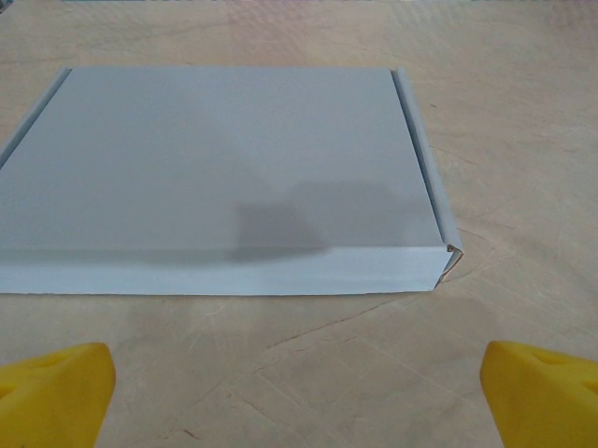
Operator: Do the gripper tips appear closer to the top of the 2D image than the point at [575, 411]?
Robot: Yes.
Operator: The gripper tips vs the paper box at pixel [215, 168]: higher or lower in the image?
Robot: In the image, the gripper tips appear lower than the paper box at pixel [215, 168].
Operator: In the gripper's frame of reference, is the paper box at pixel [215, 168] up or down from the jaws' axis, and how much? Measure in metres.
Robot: It's 0.023 m up in the gripper's frame.
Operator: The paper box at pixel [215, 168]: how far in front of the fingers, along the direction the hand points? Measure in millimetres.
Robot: Around 91 mm to go.
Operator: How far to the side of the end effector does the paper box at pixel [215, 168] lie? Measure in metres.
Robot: That's 0.036 m left.
